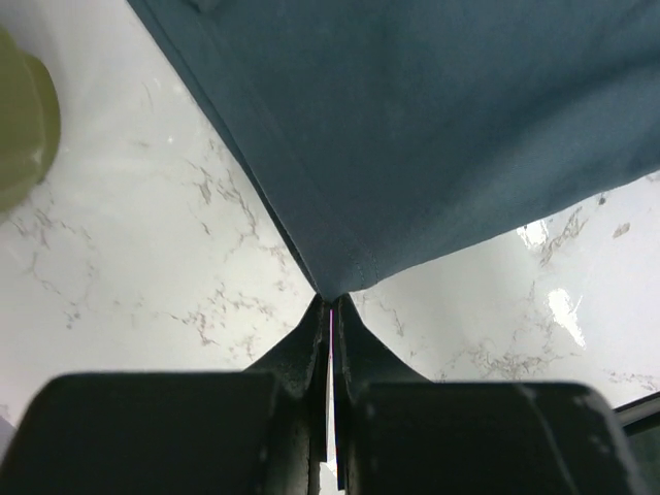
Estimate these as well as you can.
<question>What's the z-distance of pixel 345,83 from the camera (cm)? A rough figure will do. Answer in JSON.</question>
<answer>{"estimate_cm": 20}</answer>
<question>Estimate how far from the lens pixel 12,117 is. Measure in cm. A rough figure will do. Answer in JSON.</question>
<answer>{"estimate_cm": 17}</answer>
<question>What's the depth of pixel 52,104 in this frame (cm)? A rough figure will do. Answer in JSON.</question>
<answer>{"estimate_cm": 20}</answer>
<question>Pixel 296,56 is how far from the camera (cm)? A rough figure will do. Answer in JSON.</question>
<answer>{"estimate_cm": 20}</answer>
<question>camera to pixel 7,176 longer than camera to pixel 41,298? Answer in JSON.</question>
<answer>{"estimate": false}</answer>
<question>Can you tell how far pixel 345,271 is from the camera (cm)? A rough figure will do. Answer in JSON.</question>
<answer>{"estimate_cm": 23}</answer>
